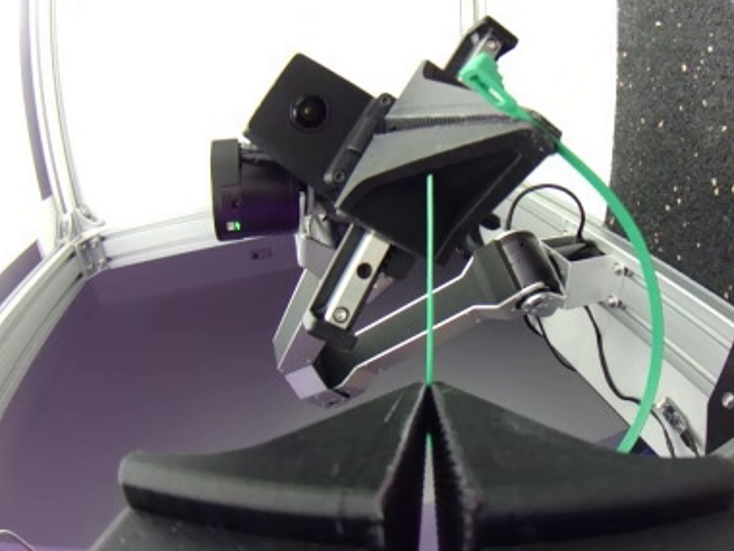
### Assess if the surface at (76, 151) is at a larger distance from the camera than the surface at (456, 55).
yes

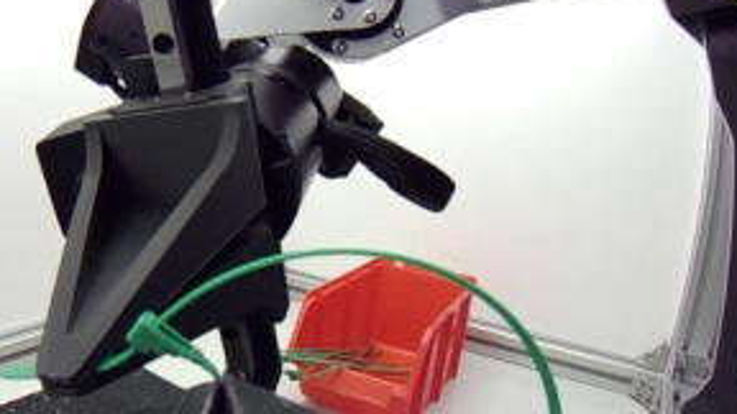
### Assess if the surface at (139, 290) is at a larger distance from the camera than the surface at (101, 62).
no

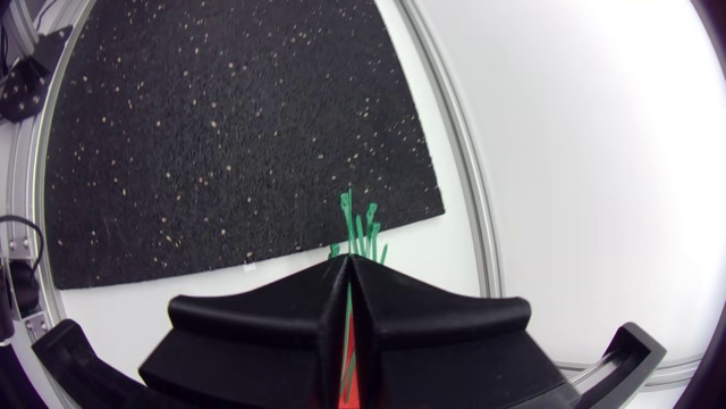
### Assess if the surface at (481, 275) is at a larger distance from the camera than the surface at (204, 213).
yes

